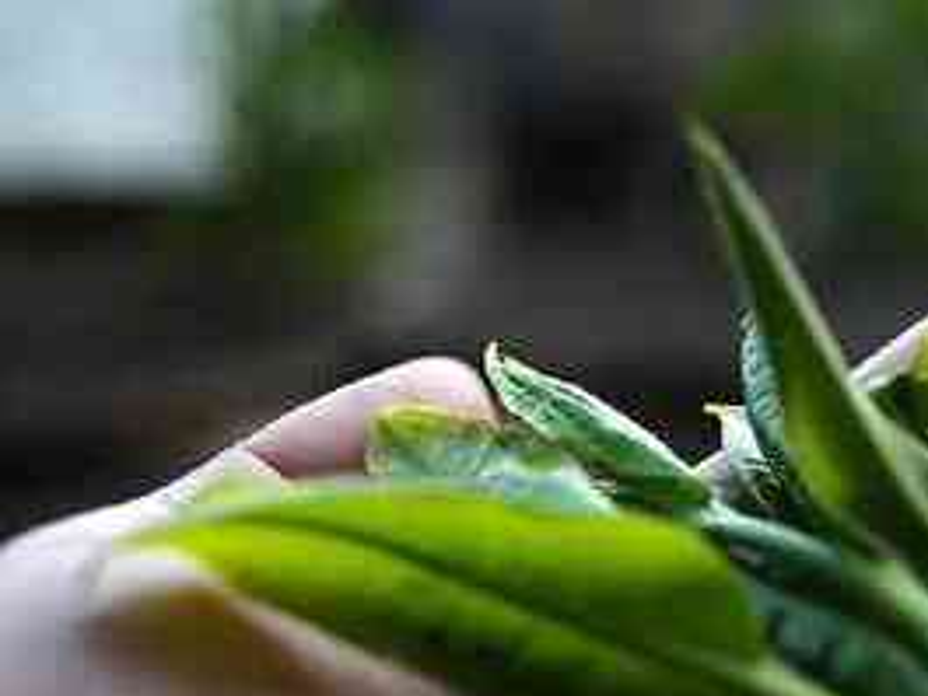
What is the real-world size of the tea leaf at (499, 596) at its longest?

Probably 6.3 centimetres.

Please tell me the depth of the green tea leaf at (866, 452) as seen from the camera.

It's roughly 35.2 centimetres from the lens.

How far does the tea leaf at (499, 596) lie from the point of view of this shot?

Close to 33.3 centimetres.

